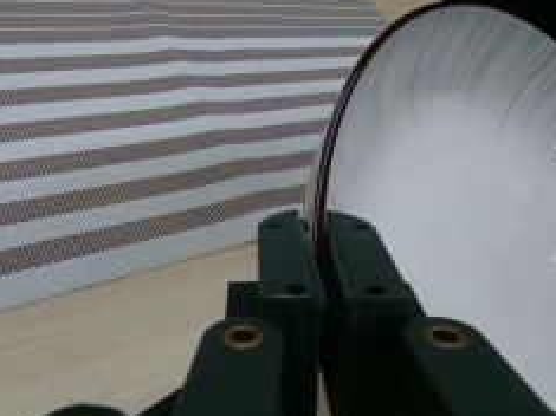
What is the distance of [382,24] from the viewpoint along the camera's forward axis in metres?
0.448

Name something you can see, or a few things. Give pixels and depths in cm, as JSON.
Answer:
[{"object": "plate", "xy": [493, 211], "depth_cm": 19.2}]

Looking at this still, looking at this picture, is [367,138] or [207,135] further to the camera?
[207,135]

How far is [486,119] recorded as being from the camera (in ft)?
0.634

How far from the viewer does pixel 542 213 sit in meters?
0.202

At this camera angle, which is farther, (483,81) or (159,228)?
(159,228)

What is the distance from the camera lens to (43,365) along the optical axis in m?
0.186

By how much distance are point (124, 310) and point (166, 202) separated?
0.202ft

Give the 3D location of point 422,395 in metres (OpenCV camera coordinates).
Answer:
(0.018, 0.023, 0.063)

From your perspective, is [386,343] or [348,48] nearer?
[386,343]

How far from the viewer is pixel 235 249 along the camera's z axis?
24.9cm

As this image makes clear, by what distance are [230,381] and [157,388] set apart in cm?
14.9

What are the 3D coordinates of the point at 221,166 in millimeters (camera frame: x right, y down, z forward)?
(-31, -22, 278)

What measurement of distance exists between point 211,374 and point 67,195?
7.56 inches

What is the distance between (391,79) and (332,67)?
217 millimetres

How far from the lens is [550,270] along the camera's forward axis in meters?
0.199

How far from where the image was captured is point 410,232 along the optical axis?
6.80 inches

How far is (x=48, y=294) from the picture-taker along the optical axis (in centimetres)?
20.2
